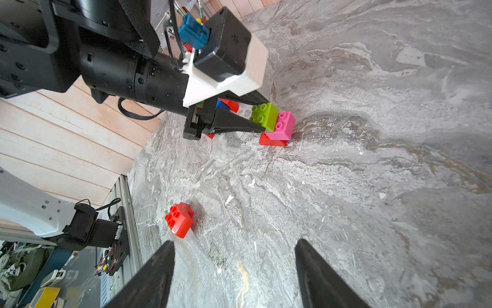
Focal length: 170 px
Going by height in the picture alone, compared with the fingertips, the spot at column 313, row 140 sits higher.
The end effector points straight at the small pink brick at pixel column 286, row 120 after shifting 0.064 m to the right and 0.021 m up.
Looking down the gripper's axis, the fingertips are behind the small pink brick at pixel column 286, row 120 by 0.162 m.
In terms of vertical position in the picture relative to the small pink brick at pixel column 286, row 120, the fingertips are further down.
